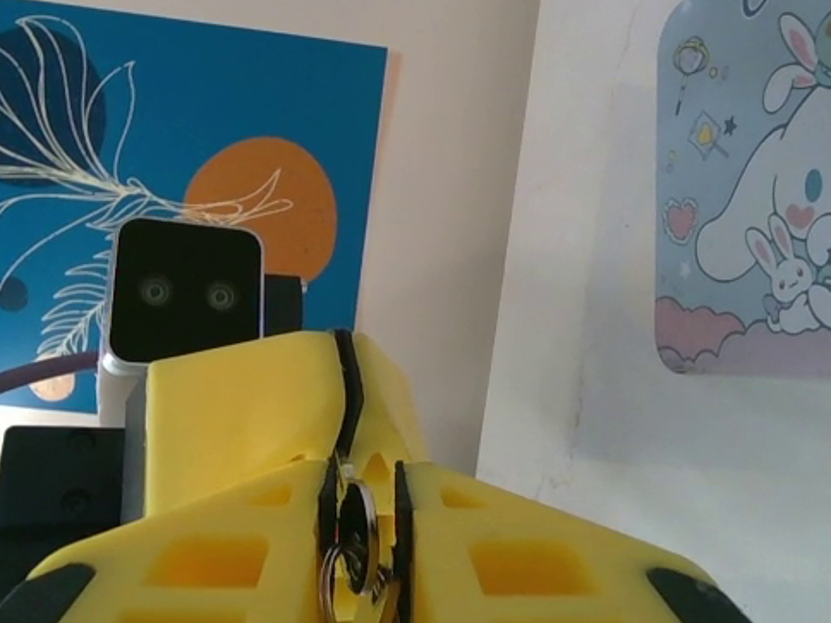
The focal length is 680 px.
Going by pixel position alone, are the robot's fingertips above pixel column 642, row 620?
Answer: Yes
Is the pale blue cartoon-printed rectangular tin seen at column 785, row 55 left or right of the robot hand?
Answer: Right
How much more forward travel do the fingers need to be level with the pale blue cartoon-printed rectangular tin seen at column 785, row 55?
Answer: 11.5 centimetres
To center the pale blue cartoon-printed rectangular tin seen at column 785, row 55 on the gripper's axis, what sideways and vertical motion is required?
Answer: Right: 11.2 centimetres and up: 3.9 centimetres
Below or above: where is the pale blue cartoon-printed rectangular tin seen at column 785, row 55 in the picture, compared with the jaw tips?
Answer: Above
